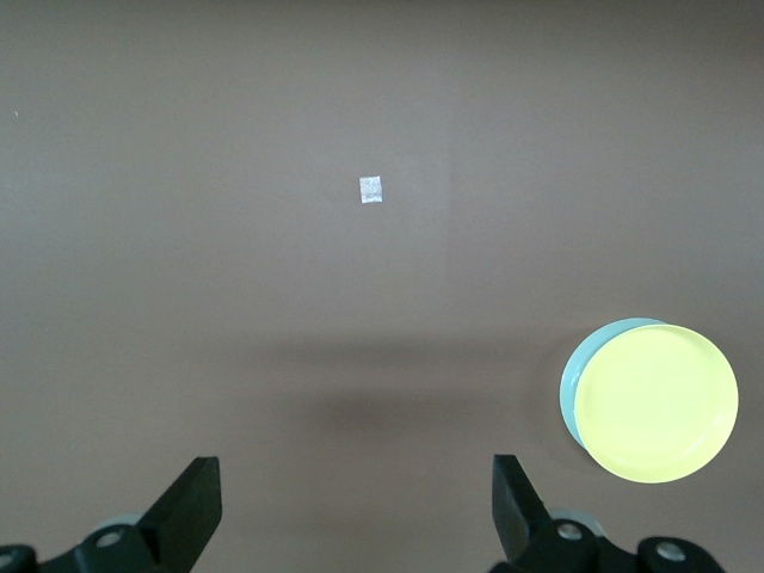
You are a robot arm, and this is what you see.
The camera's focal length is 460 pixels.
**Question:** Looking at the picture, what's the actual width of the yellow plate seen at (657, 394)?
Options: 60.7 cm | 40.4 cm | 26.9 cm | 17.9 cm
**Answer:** 17.9 cm

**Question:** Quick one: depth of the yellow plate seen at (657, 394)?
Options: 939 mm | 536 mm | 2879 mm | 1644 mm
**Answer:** 536 mm

